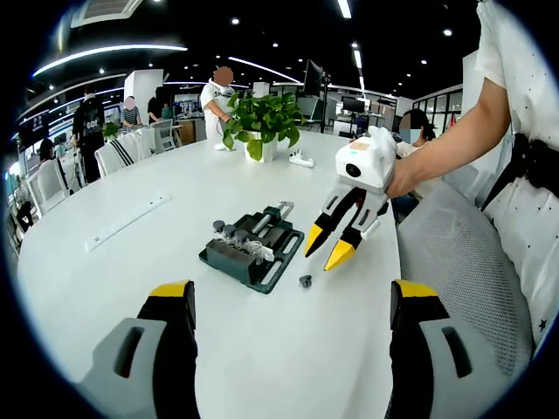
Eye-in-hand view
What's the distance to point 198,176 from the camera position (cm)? 58.5
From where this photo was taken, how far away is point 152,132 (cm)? 81.7
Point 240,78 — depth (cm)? 487.6
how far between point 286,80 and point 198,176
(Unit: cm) 575.4
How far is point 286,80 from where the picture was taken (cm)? 487.3
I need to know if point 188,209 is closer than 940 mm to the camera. yes
